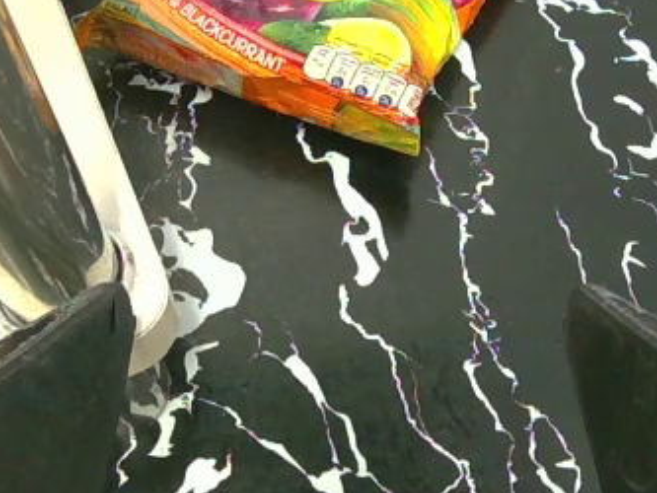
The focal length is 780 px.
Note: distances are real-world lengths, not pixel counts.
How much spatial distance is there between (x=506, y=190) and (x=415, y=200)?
0.031 meters

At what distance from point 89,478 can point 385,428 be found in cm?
10.1

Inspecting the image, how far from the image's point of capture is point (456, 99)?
0.276 meters

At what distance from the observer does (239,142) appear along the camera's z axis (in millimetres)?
265

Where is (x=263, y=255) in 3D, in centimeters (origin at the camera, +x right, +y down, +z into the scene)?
(-2.0, 0.3, 24.2)

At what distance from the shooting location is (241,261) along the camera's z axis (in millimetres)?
241

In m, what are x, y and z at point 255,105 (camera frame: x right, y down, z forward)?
(-0.026, -0.050, 0.274)

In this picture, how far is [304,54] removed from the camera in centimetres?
24.8

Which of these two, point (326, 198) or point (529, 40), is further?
point (529, 40)

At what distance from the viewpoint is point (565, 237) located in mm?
246

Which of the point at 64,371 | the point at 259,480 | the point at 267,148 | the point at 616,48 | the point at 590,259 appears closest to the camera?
the point at 64,371

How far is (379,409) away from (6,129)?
0.134 metres

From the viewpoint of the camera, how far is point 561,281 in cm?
23.8

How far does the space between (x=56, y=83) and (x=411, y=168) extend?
0.388 ft

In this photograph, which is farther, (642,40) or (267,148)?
(642,40)

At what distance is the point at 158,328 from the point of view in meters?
0.164

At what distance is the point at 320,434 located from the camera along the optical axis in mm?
213

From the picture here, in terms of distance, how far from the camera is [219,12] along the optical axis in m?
0.257

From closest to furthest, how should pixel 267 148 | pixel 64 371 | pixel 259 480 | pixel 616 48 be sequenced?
pixel 64 371, pixel 259 480, pixel 267 148, pixel 616 48

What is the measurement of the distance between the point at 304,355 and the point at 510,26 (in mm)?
157

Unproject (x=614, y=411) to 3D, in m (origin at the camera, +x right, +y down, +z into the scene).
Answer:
(0.045, 0.026, 0.122)

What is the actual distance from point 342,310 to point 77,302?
4.36 inches

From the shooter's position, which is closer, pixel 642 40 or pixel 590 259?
pixel 590 259
